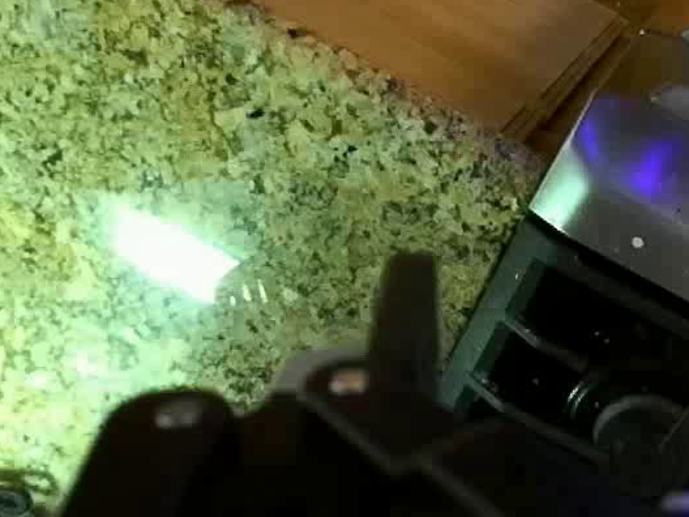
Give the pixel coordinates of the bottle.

Not in the image

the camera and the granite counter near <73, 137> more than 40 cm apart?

Yes

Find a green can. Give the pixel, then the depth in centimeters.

Not in this picture

